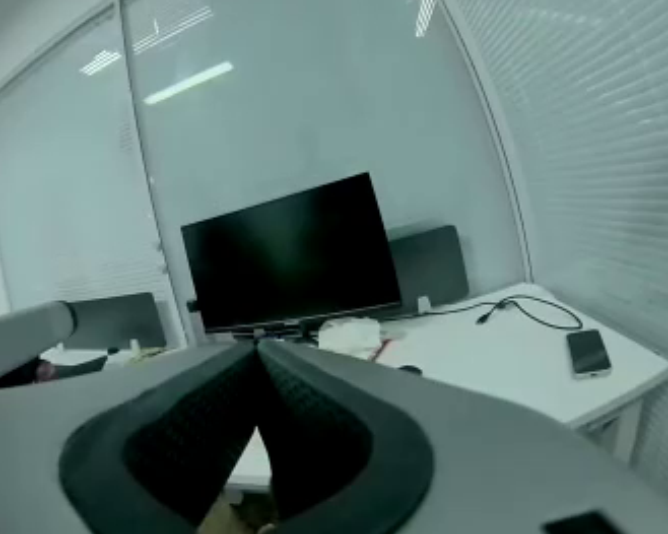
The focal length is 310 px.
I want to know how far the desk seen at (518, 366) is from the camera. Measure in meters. ~0.620 m
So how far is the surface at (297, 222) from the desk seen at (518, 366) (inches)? ~25.0 in
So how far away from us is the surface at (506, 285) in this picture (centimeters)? ~104.7 cm
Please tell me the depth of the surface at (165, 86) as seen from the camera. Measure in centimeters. ~100.6 cm
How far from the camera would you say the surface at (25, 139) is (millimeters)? ~1098 mm
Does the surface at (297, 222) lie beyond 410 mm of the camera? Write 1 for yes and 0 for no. 1
